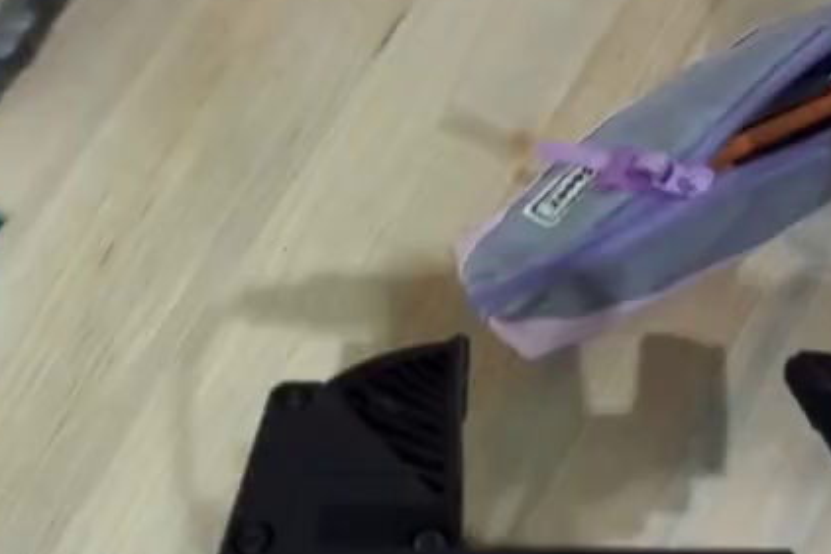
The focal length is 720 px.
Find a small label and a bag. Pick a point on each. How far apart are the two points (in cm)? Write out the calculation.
Small label: at (556, 197), depth ~ 28.5 cm
Bag: at (635, 215), depth ~ 26.1 cm
Difference across the image ~ 2.8 cm
Depth difference = 28.5 - 26.1 = 2.4 cm
Straight-line distance = sqrt(difference across the image**2 + depth difference**2) = sqrt(2.8**2 + 2.4**2) = 3.7 cm
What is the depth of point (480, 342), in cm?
34.5
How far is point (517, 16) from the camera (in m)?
0.357
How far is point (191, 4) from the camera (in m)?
0.345
